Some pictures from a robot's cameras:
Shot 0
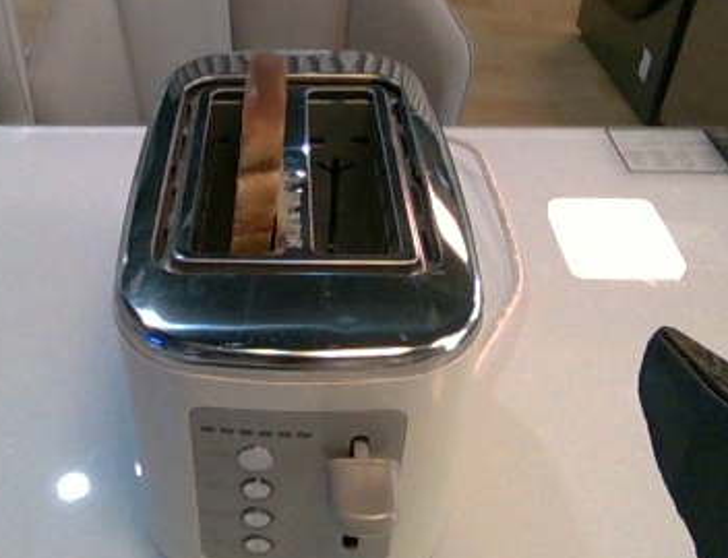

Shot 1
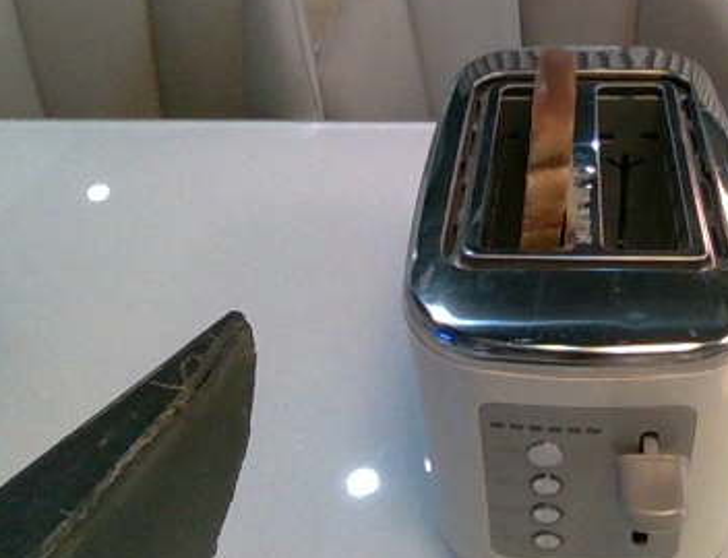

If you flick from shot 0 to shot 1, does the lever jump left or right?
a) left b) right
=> b
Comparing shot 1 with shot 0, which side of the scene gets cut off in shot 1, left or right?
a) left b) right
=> b
